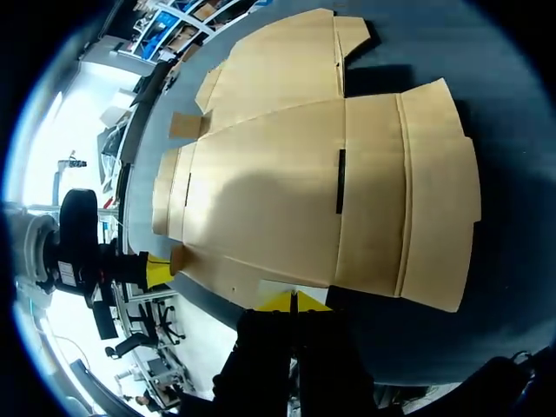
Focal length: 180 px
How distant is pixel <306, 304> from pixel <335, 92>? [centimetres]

15.1

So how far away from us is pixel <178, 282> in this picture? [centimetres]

21.5

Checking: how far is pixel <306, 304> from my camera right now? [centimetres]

9.0

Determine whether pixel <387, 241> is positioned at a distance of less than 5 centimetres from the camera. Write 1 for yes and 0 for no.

0

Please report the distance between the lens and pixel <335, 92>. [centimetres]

11.5

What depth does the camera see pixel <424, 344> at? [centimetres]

7.6

